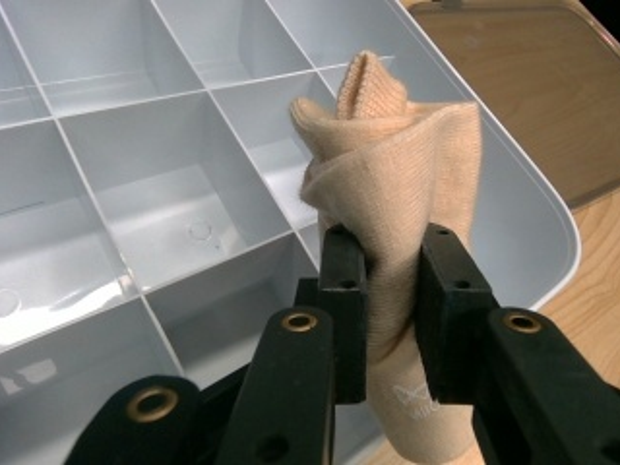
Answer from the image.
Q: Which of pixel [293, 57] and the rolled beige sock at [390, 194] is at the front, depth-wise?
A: The nearer one is the rolled beige sock at [390, 194].
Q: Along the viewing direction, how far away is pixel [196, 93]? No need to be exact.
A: Its depth is about 0.19 m.
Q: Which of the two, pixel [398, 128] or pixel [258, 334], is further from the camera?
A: Pixel [258, 334], I'd say.
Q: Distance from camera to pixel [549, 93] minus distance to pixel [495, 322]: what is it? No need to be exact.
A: Pixel [549, 93] is farther by 0.32 m.
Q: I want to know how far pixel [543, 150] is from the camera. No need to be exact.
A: About 0.34 m.
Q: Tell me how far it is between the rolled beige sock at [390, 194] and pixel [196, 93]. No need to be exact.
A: It comes to 0.14 m.
